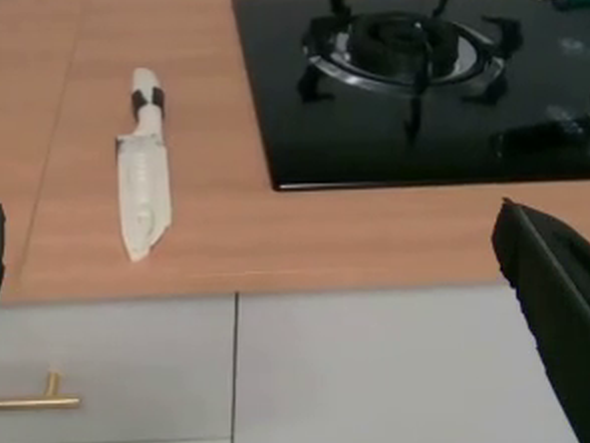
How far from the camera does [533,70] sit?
0.713 meters

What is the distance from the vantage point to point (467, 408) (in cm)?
63.0

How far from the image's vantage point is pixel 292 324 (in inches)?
19.93

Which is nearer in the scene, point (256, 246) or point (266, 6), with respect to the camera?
point (256, 246)

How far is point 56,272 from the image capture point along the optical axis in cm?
43.5

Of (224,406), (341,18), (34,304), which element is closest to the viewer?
(34,304)

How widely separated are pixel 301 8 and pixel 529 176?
0.372 metres

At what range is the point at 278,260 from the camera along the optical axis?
0.465 meters

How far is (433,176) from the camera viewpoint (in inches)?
21.95

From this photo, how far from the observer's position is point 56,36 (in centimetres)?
72.5

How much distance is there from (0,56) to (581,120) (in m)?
0.593

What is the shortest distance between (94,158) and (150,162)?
57 millimetres

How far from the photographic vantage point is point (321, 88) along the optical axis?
654 mm

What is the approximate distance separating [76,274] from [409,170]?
0.937 feet

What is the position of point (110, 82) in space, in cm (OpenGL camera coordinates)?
(-19.0, 14.2, -64.8)

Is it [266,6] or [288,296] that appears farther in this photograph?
[266,6]

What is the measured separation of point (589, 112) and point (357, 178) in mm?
259

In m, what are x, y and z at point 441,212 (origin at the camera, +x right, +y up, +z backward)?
(0.111, 0.006, -0.524)

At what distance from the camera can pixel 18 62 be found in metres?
0.672

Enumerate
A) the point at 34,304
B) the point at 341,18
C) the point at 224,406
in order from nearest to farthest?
the point at 34,304 → the point at 224,406 → the point at 341,18

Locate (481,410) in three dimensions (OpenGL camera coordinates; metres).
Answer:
(0.172, -0.179, -0.636)

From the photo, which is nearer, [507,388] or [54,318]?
[54,318]

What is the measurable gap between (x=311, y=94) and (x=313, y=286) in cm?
24.5
